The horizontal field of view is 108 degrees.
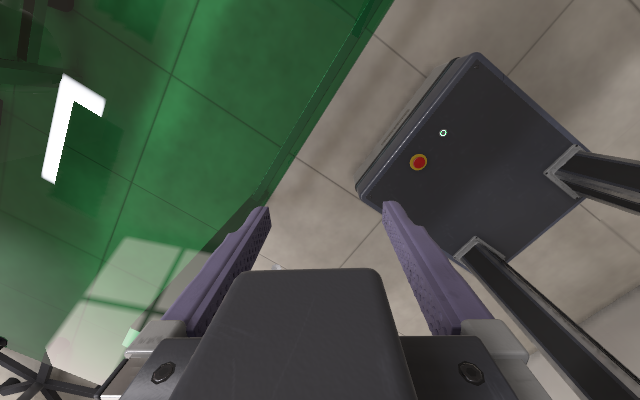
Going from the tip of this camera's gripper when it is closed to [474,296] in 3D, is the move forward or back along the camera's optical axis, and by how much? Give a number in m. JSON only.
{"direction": "back", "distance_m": 0.089}

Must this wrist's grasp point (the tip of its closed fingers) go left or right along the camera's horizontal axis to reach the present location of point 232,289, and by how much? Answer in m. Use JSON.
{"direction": "left", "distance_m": 0.021}

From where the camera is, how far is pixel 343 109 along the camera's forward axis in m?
0.868

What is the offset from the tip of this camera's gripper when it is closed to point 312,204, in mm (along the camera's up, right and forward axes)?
(-9, -37, 846)

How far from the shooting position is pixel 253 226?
0.139 m

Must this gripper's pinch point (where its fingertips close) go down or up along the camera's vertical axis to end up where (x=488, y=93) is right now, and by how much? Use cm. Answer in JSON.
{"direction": "up", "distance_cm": 28.5}

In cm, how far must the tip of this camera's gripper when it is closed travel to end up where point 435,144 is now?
60.0

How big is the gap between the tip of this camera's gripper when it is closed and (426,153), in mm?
592

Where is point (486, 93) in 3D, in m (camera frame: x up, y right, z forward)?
(0.275, 0.429, 0.597)

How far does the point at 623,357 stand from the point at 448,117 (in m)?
1.402

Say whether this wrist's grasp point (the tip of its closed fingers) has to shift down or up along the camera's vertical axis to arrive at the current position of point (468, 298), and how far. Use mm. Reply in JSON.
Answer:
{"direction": "down", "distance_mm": 23}

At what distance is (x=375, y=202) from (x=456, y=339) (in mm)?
680

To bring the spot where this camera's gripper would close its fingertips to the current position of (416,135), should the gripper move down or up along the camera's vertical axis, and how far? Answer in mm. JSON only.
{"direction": "up", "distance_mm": 189}

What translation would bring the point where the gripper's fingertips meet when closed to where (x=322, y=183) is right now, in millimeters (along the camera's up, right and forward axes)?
(80, 6, 809)

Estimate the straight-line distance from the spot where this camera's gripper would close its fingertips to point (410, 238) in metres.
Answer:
0.067

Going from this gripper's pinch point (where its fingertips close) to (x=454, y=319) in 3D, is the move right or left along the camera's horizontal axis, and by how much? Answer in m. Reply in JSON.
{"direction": "right", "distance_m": 0.038}

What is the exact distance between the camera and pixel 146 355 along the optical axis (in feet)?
0.215

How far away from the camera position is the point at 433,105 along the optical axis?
2.018 ft

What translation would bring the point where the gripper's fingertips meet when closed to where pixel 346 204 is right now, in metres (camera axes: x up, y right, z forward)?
(-0.009, 0.111, 0.839)

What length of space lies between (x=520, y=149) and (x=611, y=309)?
3.902ft
